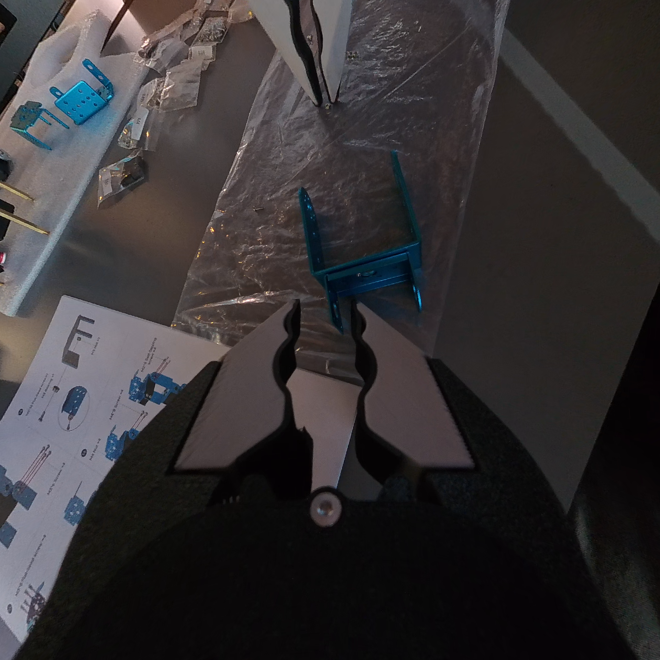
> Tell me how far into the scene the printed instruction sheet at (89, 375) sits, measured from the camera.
The camera is 21.4 centimeters from the printed instruction sheet at (89, 375).
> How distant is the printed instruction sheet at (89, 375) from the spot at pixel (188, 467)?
Best guess: 21.6 centimeters.
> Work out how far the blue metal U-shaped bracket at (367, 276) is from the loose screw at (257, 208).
approx 10.9 centimeters
